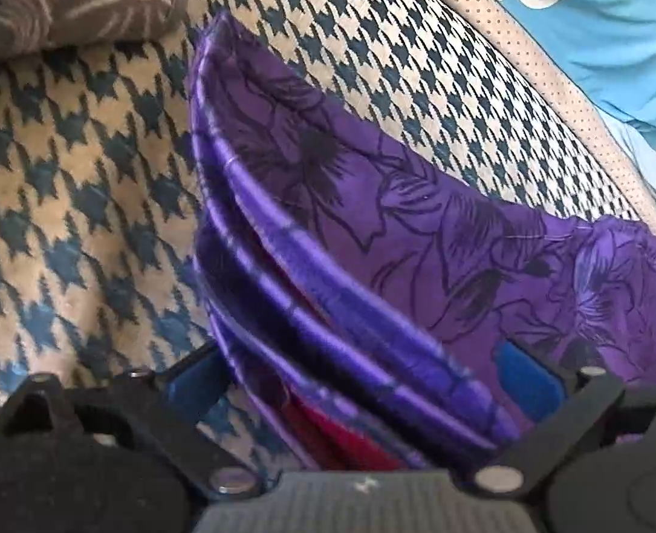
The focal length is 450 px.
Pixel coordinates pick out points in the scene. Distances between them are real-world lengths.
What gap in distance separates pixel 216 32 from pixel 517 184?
22.7cm

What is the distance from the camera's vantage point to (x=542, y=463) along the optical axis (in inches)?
2.41

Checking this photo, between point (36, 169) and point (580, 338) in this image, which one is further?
point (580, 338)

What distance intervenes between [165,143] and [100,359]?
0.274 feet

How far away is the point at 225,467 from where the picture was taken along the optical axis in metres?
0.065

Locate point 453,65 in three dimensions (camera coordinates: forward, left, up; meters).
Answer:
(0.275, -0.084, 0.136)

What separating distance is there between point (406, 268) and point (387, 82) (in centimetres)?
11.0

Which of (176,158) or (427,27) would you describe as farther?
(427,27)

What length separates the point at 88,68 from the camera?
149 millimetres

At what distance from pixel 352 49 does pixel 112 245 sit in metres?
0.165

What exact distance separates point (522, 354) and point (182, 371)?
95 millimetres

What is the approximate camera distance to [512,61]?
325mm

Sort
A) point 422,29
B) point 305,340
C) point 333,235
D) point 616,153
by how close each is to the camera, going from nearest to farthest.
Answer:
point 305,340, point 333,235, point 422,29, point 616,153

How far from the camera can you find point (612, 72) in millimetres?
338

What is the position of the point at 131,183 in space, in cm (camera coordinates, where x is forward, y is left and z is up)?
(15.0, 7.2, 2.9)

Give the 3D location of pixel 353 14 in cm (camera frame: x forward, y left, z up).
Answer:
(23.2, -1.3, 14.6)

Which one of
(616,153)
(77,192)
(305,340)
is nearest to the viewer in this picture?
(305,340)

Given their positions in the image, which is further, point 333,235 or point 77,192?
point 333,235

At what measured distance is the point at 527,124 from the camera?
12.26 inches

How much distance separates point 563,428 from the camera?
0.069 meters

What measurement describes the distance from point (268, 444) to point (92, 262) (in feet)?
0.300

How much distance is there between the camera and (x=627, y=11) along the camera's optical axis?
28.5cm

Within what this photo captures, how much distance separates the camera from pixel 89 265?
13.4cm
